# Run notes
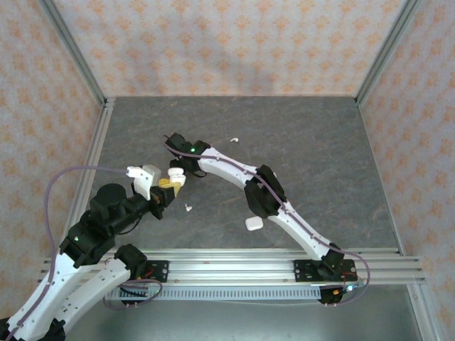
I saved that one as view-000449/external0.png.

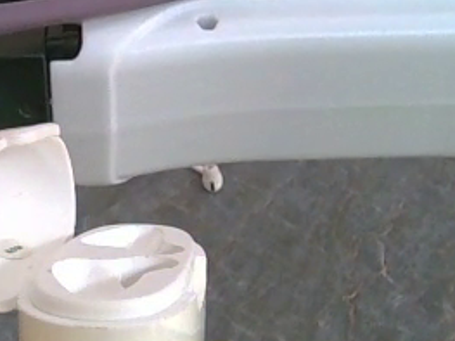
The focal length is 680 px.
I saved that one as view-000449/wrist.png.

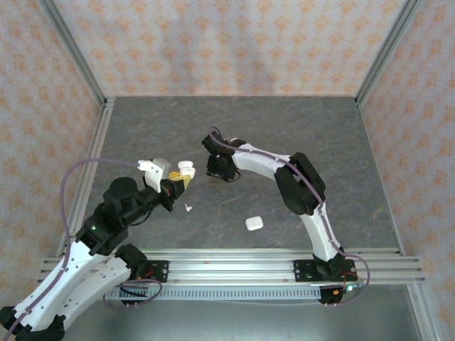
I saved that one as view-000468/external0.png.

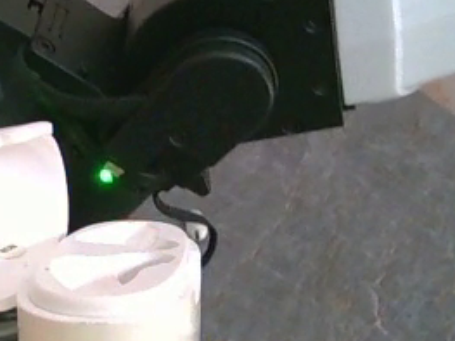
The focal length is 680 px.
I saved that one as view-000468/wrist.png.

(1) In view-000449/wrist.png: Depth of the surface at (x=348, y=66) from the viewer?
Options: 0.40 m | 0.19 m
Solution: 0.19 m
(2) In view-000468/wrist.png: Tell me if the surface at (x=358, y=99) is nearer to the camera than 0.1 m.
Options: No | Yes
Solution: No
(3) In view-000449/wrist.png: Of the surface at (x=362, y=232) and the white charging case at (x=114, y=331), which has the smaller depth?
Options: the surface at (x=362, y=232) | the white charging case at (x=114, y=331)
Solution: the white charging case at (x=114, y=331)
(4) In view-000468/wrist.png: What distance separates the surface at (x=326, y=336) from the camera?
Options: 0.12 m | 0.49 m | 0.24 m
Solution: 0.49 m
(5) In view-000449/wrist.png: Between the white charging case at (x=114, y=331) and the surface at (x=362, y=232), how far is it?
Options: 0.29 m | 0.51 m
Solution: 0.51 m
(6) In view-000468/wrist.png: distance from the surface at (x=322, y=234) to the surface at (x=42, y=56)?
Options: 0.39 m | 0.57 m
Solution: 0.39 m
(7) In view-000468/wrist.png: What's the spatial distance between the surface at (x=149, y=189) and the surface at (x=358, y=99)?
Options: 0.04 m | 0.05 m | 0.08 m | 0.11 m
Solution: 0.08 m
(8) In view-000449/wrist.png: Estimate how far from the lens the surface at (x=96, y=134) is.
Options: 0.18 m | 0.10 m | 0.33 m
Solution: 0.18 m
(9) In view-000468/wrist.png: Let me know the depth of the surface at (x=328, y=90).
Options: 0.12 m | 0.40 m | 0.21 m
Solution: 0.21 m
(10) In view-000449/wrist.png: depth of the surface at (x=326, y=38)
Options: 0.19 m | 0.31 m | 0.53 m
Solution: 0.19 m
